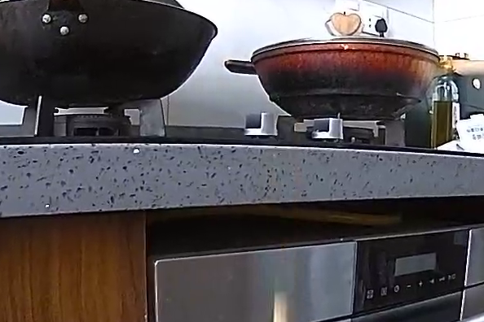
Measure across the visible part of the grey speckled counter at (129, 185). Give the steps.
Real span ~ 4.4 cm
Endpoints: (127, 143), (131, 211)
Apparent span = sqrt((131 - 127)**2 + (211 - 143)**2) = 68 px
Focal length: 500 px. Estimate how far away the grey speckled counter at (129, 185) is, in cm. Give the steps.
Depth = focal length * real span / apparent span = 500 * 4.4 / 68 = 32.4 cm
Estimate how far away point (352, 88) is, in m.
0.732
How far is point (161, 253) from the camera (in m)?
0.374
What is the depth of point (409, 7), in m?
1.264
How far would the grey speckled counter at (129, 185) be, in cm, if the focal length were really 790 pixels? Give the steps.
Depth = focal length * real span / apparent span = 790 * 4.4 / 68 = 51.1 cm
